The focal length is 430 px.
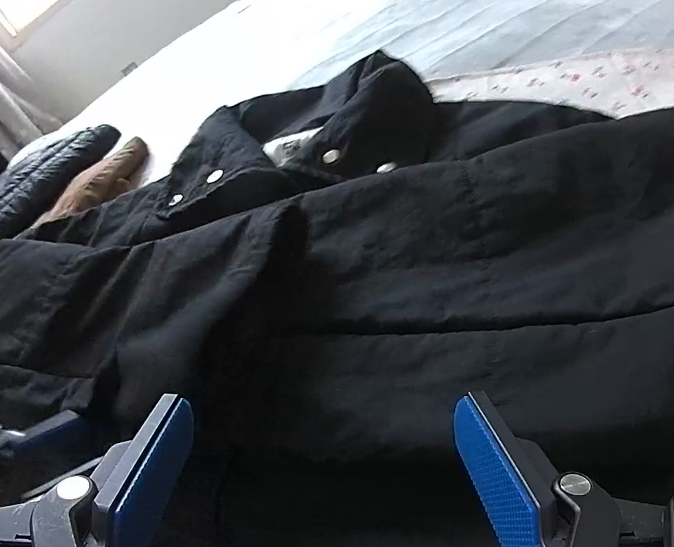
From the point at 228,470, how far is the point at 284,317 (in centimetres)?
8.9

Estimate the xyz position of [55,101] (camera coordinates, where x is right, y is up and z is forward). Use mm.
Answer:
(-1396, 873, 1721)

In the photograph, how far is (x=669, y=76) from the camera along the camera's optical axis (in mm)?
274

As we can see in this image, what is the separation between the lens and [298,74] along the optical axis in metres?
0.535

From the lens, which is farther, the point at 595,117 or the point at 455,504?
the point at 595,117

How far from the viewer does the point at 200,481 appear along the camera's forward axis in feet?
0.673

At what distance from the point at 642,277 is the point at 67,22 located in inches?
92.93

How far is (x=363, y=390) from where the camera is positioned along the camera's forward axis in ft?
0.634

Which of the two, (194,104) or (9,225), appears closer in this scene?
(9,225)

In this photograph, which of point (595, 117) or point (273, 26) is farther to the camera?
point (273, 26)

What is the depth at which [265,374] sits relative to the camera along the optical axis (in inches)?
8.60

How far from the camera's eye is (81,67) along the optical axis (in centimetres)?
170.8

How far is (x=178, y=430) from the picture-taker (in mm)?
101

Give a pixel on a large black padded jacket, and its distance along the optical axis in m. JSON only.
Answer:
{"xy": [464, 241], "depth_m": 0.227}

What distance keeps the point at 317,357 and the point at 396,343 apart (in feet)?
0.133

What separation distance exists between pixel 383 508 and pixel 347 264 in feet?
0.443

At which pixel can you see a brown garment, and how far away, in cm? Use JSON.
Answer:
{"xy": [107, 184], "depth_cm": 48.4}

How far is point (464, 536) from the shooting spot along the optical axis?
145 mm

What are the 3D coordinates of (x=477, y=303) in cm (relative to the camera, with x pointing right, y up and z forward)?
(6.7, -1.4, 20.0)
